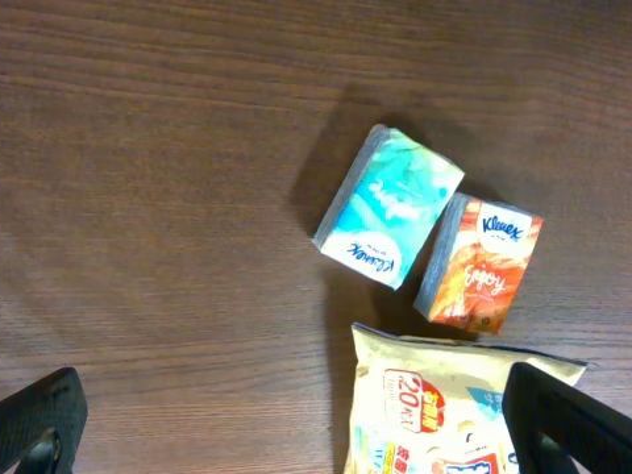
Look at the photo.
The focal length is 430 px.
Between the surface at column 174, row 40 and the surface at column 146, row 364, what's closest to the camera? -> Of the surface at column 174, row 40 and the surface at column 146, row 364, the one in front from the camera's view is the surface at column 174, row 40.
Which has the lower depth value, the surface at column 150, row 220 or the surface at column 350, row 348? -> Between the surface at column 150, row 220 and the surface at column 350, row 348, the one that comes first in depth is the surface at column 150, row 220.
depth from camera for the surface at column 357, row 300
Use cm. -> The estimated depth of the surface at column 357, row 300 from the camera is 26.5 cm.
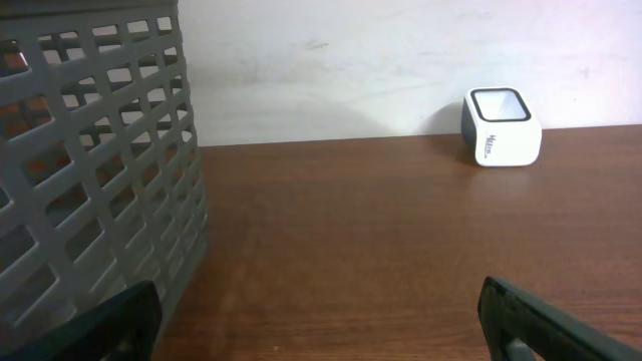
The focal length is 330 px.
Between the surface at column 184, row 334 and the surface at column 554, row 347, what's closest to the camera? -> Of the surface at column 184, row 334 and the surface at column 554, row 347, the one in front from the camera's view is the surface at column 554, row 347.
Which has the lower depth value, the surface at column 165, row 123 or the surface at column 199, row 217? -> Between the surface at column 165, row 123 and the surface at column 199, row 217, the one that comes first in depth is the surface at column 165, row 123.
depth from camera for the surface at column 214, row 43
Use cm. -> The estimated depth of the surface at column 214, row 43 from the camera is 56.2 cm.
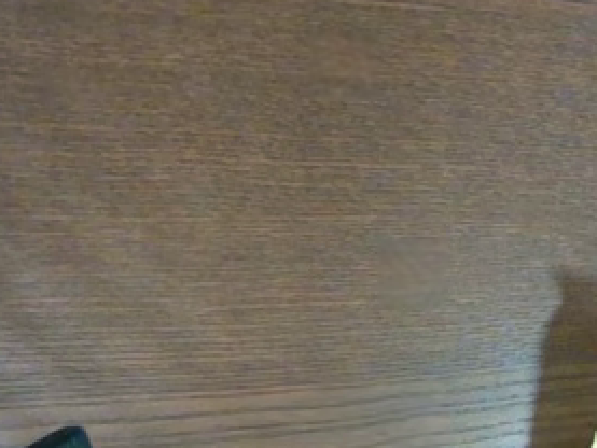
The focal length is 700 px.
depth from camera for the surface at column 80, row 184
Use cm. -> The estimated depth of the surface at column 80, row 184 from the camera is 24.4 cm.
